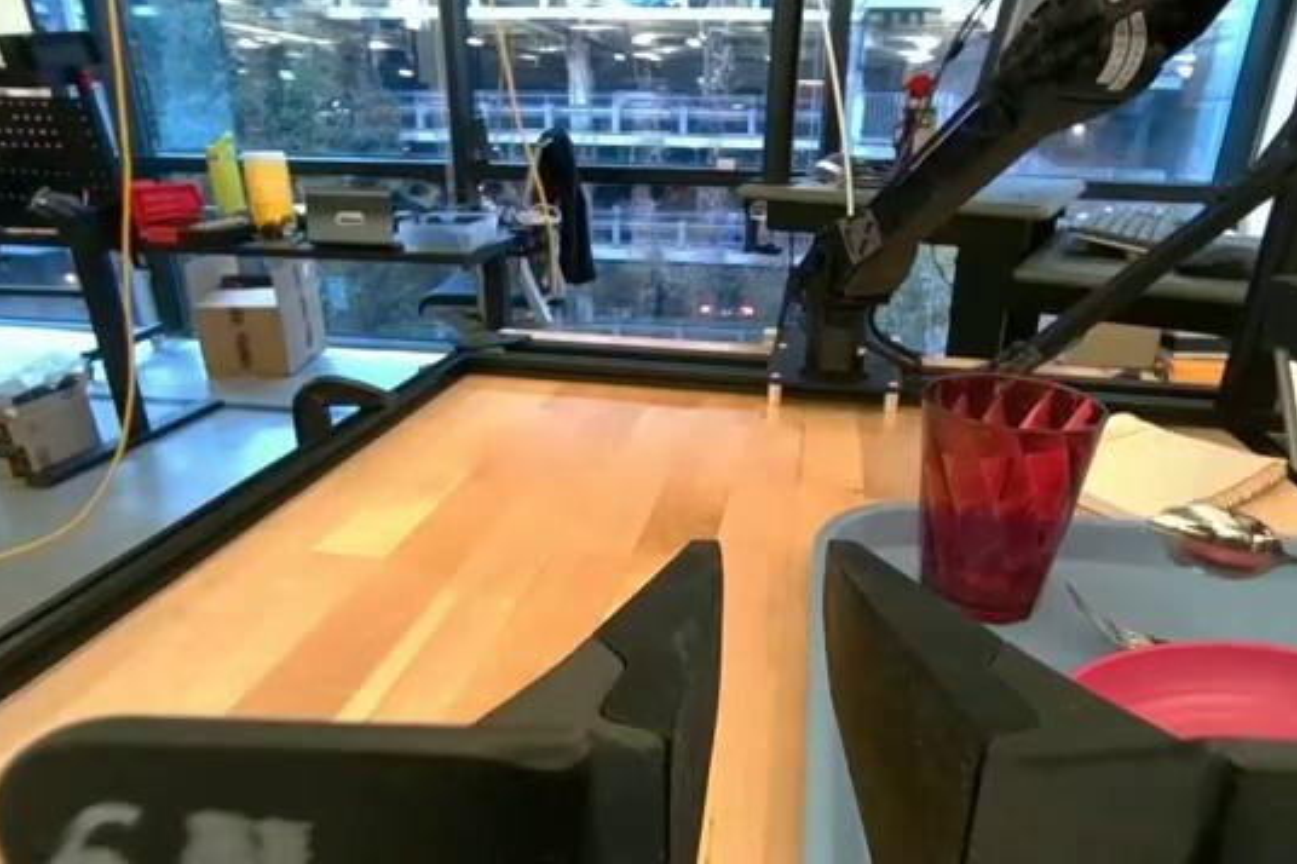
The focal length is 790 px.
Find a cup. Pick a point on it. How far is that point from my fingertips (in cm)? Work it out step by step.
Where the fingertips would meet: at (769, 572), depth ~ 11.0 cm
Cup: at (988, 502), depth ~ 38.0 cm
Ahead = object depth - fingertip depth = 38.0 - 11.0 = 27.0 cm
Right of the fingertips ~ 13.2 cm
Down from the fingertips ~ 1.4 cm
Distance = sqrt(ahead**2 + right**2 + down**2) = sqrt(27.0**2 + 13.2**2 + 1.4**2) = 30.1 cm
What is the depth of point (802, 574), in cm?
46.2
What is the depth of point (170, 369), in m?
3.361
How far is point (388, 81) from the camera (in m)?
3.390
